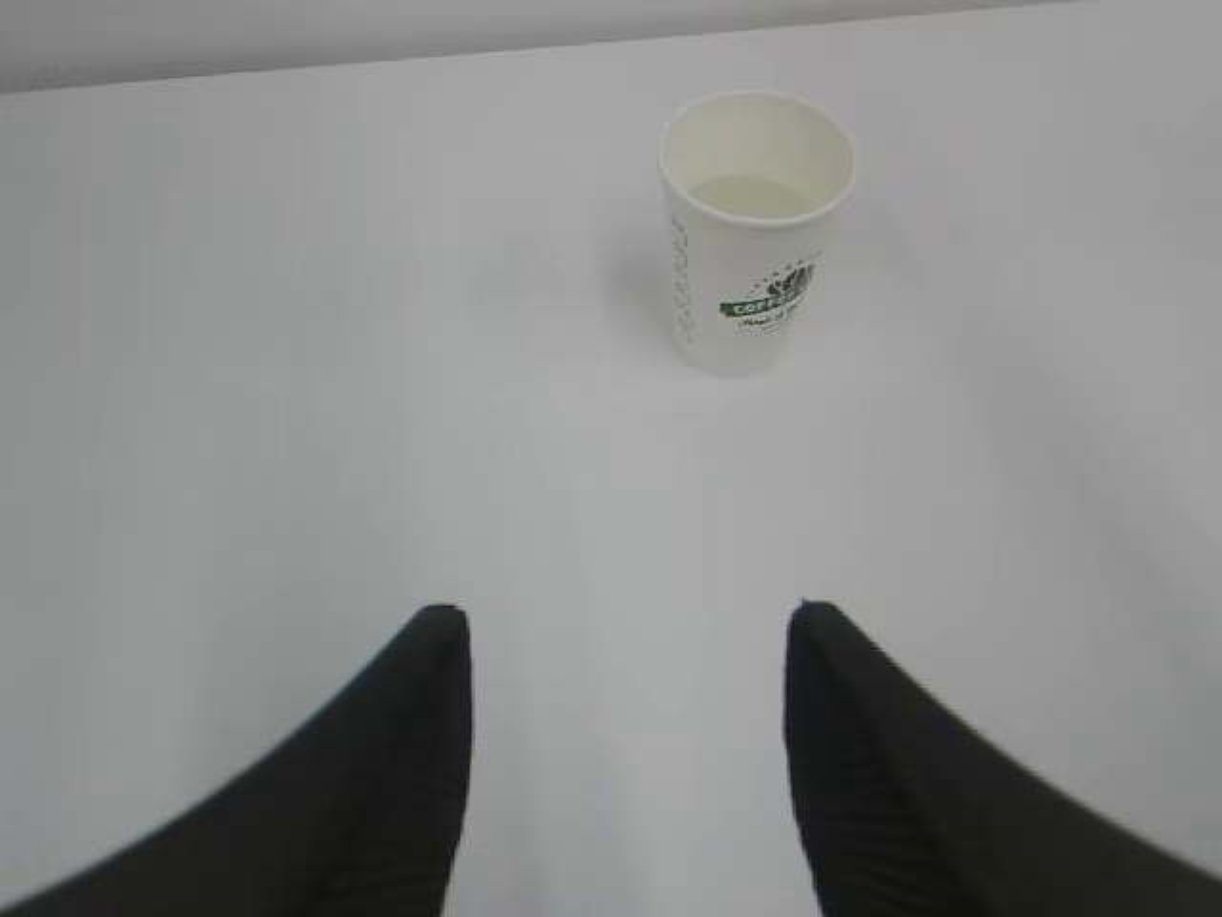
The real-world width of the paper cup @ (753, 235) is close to 0.072 m.
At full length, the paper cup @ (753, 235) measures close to 0.122 m.
